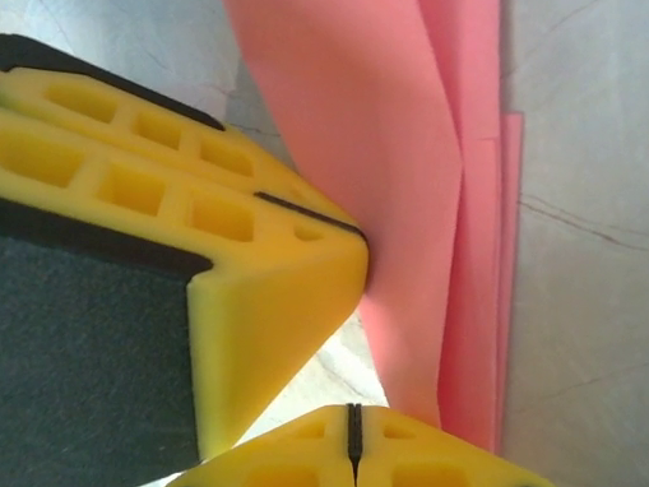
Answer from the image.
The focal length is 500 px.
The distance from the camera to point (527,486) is 6.1 cm.
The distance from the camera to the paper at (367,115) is 8.5 cm.
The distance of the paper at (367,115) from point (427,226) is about 2.1 cm.
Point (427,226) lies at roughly 8.1 cm from the camera.
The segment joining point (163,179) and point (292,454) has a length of 4.3 cm.
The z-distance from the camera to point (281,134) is 10.1 cm.
